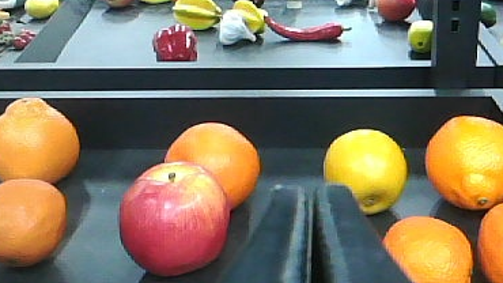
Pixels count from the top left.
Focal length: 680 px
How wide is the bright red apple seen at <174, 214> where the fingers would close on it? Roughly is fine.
9 centimetres.
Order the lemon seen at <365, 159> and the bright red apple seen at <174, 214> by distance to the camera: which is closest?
The bright red apple.
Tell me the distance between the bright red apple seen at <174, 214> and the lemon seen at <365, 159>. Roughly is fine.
19 centimetres.
